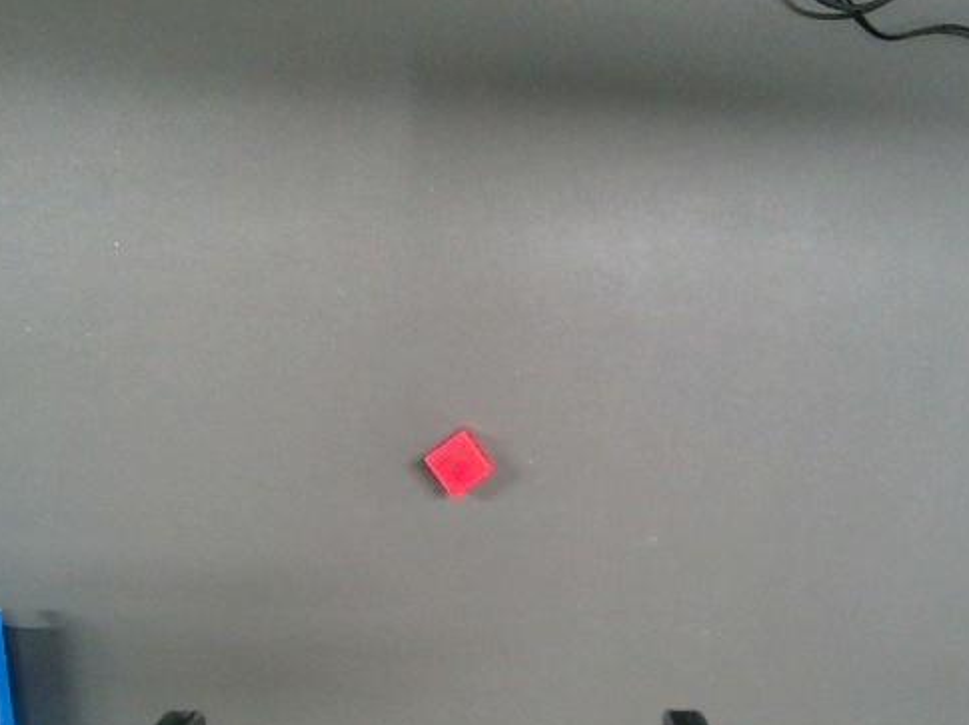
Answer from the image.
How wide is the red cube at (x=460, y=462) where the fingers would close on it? 0.040 m.
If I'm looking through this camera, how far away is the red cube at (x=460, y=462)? 0.568 m.
